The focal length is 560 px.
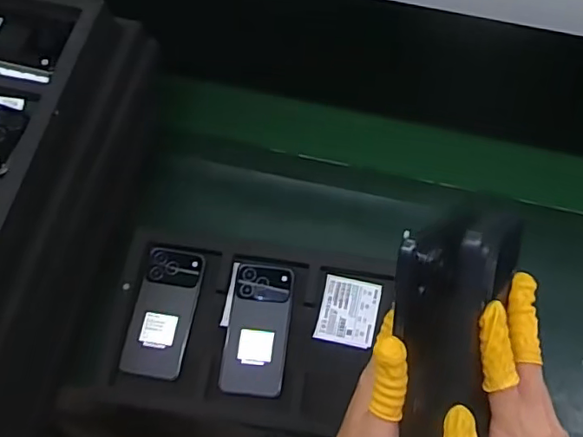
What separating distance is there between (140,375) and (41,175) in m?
0.270

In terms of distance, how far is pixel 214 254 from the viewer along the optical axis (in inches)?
29.21

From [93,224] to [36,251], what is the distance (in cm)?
10.9

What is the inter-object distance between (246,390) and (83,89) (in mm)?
401

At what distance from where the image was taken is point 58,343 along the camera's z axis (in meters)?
0.694

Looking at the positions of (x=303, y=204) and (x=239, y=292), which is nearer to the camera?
(x=239, y=292)

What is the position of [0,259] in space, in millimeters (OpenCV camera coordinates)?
(-280, 40, 561)

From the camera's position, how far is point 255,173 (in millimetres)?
874

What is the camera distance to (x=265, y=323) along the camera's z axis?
2.360 feet

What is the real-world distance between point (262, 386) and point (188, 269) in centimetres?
18.0

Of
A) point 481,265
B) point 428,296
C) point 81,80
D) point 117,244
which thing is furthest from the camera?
point 117,244

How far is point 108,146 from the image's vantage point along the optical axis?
2.312 feet

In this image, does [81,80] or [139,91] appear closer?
[81,80]

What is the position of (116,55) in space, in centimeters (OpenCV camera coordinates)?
(-21.1, -19.7, 69.2)

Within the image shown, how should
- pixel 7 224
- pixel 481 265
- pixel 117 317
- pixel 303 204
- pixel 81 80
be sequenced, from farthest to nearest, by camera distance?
1. pixel 303 204
2. pixel 117 317
3. pixel 81 80
4. pixel 7 224
5. pixel 481 265

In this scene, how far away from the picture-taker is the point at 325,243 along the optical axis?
885 millimetres

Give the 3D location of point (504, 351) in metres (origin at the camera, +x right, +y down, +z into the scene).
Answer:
(0.118, 0.074, 0.304)

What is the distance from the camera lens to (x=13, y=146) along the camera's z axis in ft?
1.956

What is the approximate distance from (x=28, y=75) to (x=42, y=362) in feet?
1.081

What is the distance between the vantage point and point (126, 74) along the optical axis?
2.344ft

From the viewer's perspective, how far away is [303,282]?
0.731 meters

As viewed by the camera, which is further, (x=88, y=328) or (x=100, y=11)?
(x=88, y=328)

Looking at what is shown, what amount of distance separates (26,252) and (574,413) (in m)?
0.695
